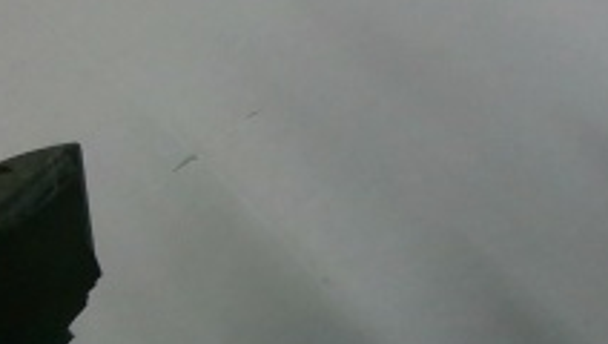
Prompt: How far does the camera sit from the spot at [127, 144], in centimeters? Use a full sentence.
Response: From the viewpoint of this photo, the spot at [127, 144] is 15.0 cm away.

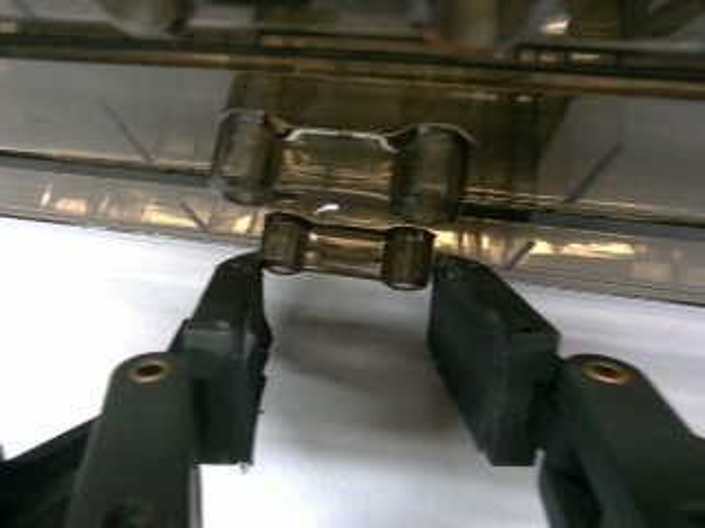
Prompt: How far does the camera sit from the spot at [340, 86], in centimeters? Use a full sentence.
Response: From the viewpoint of this photo, the spot at [340, 86] is 5.9 cm away.

